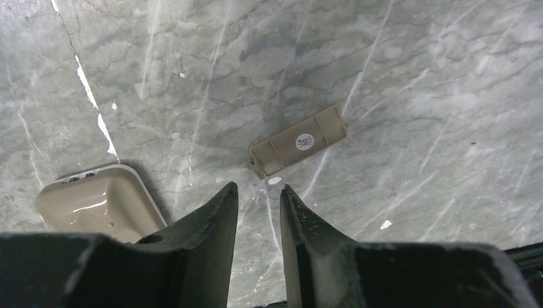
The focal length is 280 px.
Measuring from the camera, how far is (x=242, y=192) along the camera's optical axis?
0.175 meters

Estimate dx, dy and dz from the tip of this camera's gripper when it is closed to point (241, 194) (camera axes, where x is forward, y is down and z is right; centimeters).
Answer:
(2.5, 0.7, -1.3)

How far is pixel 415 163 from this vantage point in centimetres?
19.1

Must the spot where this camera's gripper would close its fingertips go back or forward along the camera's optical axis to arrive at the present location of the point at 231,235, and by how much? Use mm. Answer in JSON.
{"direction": "back", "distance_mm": 27}

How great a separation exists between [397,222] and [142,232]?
18.6cm

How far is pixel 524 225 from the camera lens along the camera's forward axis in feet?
0.852

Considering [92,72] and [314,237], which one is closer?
[314,237]

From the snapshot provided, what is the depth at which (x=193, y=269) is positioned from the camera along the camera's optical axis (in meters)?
0.064

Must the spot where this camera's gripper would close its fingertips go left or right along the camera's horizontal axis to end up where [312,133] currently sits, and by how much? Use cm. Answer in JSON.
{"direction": "right", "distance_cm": 3.0}

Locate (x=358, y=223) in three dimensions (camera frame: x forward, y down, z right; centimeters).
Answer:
(21.2, 5.2, 6.8)

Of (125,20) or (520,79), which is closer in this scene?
(125,20)

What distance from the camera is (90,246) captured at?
33 millimetres

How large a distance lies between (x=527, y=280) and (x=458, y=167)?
0.186 metres

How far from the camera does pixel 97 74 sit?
0.408 feet

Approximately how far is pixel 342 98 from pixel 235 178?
77 millimetres

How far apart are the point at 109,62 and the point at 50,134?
48mm

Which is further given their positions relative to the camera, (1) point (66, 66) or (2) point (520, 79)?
(2) point (520, 79)

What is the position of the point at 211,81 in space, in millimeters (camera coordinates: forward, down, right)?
(136, -37, -29)

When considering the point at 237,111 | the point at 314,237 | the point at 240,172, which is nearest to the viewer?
the point at 314,237

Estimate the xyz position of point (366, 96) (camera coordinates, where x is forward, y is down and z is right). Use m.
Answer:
(0.157, -0.034, 0.054)

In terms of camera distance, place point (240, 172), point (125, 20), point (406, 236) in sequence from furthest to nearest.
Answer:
point (406, 236) → point (240, 172) → point (125, 20)

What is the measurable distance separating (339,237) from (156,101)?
0.107 metres

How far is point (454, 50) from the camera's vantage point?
0.501 ft

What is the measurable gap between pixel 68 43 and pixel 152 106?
0.136 ft

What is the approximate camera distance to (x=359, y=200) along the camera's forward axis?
0.652 feet

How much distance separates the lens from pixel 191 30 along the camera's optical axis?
12.3 centimetres

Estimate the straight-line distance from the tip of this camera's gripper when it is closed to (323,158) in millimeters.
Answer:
48
